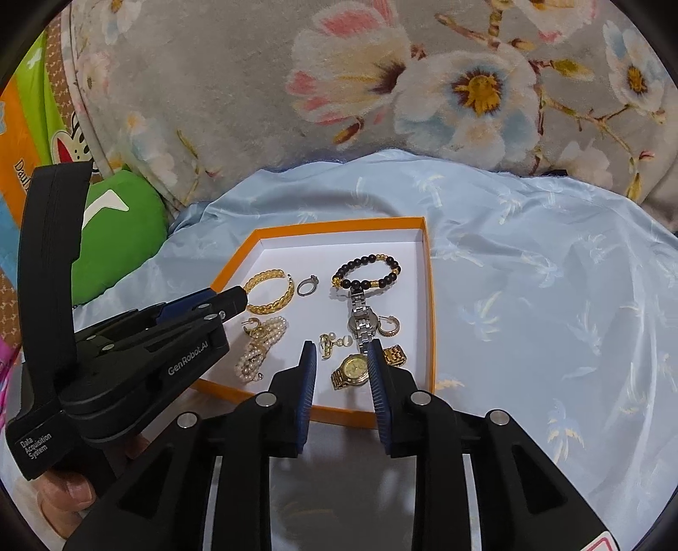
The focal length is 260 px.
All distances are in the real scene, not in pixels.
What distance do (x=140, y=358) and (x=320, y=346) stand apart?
14.6cm

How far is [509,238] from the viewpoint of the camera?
0.231 metres

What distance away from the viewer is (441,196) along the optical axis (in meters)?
0.278

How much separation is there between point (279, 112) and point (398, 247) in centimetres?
26.7

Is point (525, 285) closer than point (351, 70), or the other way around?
point (525, 285)

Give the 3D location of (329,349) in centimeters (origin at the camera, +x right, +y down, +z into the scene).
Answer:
(-0.8, 5.0, 19.7)

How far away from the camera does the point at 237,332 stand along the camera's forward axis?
22.9cm

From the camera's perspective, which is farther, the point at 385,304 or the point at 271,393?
the point at 385,304

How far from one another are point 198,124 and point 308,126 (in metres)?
0.195

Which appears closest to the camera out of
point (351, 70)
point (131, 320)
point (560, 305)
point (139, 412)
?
point (139, 412)

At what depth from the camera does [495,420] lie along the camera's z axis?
0.198ft

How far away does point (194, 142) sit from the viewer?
36.2cm

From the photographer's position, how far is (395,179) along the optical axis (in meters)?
0.294

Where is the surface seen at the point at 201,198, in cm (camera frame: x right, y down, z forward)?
(-28.3, -17.7, 46.2)

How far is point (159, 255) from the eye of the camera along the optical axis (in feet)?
1.182

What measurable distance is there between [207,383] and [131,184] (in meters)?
0.537

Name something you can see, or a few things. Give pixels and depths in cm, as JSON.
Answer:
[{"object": "gold watch", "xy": [354, 369], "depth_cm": 17.1}]

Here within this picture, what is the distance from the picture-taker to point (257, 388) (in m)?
0.181
